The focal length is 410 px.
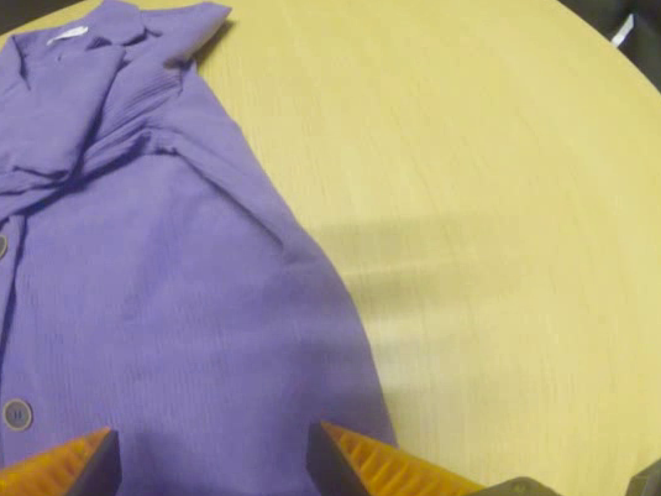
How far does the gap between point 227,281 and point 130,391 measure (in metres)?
0.079

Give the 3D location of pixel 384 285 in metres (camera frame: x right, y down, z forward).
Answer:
(0.027, 0.020, 0.195)

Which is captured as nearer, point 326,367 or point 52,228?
point 326,367

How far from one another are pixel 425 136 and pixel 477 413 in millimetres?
180

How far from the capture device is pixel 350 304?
0.605ft

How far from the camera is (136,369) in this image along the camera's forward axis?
16.5 centimetres

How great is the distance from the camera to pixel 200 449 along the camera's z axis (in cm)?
14.9

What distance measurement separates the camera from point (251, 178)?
0.201 meters

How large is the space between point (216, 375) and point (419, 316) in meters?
0.100

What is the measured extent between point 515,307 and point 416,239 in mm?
67

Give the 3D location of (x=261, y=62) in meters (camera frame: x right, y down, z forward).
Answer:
(-0.045, -0.168, 0.284)

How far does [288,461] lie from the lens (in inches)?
5.88

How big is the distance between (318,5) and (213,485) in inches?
17.29

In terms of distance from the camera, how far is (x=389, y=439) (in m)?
0.158

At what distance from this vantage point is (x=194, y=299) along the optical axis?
0.603 feet

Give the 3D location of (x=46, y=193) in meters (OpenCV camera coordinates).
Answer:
(-0.173, -0.041, 0.198)

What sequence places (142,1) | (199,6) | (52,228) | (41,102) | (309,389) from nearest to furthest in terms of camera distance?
(309,389) < (52,228) < (41,102) < (199,6) < (142,1)

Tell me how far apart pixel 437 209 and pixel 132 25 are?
0.353 meters

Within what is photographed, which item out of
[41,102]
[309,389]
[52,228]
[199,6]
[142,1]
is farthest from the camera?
[142,1]

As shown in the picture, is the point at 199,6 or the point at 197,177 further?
the point at 199,6

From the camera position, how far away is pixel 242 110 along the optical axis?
255mm

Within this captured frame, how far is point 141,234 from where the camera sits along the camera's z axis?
0.199 metres

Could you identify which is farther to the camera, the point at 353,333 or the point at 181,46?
the point at 181,46
